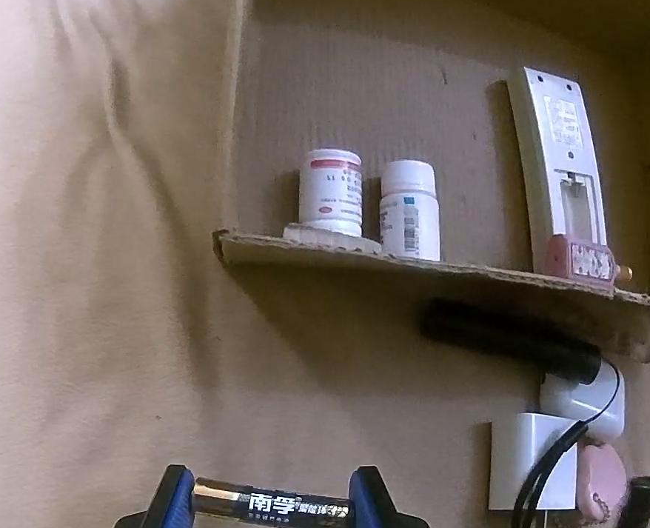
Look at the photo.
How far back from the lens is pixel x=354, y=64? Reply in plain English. Somewhere near 8.7 inches.
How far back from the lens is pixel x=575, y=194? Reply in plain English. Somewhere near 8.7 inches.
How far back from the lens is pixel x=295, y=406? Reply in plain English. Somewhere near 6.9 inches.
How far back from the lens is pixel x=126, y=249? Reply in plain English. Somewhere near 7.4 inches.
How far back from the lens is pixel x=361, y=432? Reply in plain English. Somewhere near 7.0 inches.
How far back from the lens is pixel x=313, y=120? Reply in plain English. Somewhere near 8.4 inches.
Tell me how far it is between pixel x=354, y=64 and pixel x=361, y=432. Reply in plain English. 7.0 inches
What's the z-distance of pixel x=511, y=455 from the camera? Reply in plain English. Maybe 6.8 inches.
